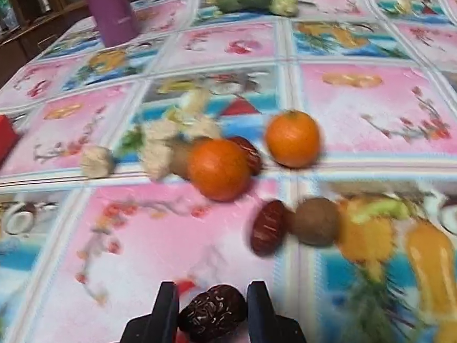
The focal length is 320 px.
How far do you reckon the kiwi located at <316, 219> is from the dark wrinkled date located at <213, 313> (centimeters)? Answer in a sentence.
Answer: The distance separating the kiwi and the dark wrinkled date located at <213, 313> is roughly 6.3cm.
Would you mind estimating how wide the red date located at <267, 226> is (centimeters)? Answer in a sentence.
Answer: The true width of the red date located at <267, 226> is 1.8cm.
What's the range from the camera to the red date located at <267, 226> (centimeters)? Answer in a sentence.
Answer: Relative to the camera, the red date located at <267, 226> sits at a depth of 14.8cm.
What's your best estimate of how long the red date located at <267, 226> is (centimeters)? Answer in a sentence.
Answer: In real life, the red date located at <267, 226> is about 2.8cm long.
